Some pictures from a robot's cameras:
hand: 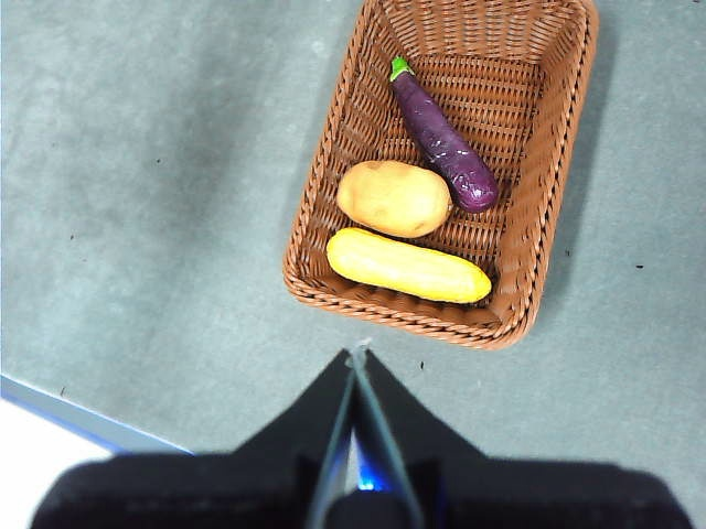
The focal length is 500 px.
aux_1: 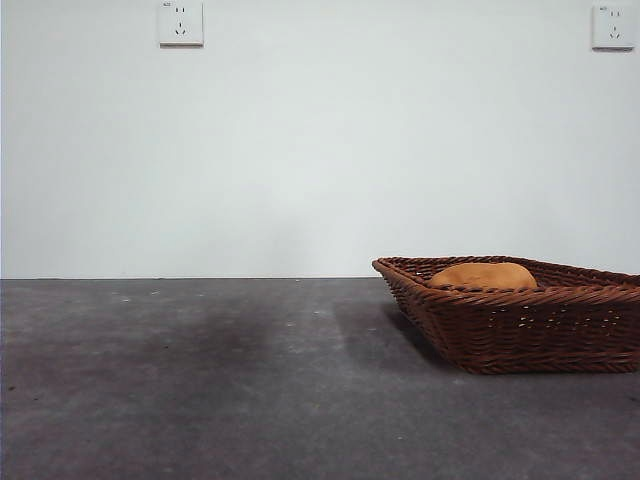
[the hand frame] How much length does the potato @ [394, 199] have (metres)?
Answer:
0.091
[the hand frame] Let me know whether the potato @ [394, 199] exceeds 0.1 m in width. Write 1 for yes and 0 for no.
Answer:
0
